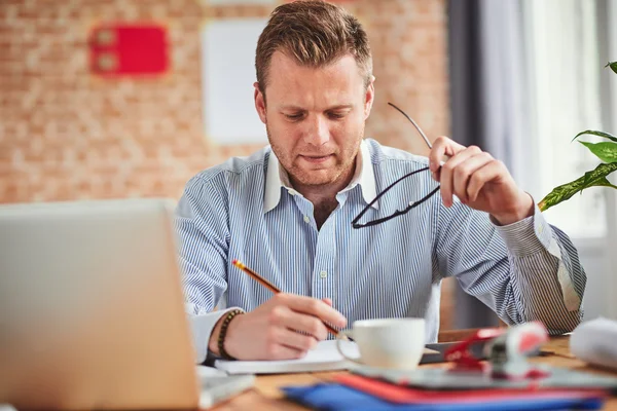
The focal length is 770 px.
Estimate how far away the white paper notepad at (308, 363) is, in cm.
118.8
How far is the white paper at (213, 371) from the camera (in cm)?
117.7
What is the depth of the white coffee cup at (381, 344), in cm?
107.0
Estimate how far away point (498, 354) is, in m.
0.928
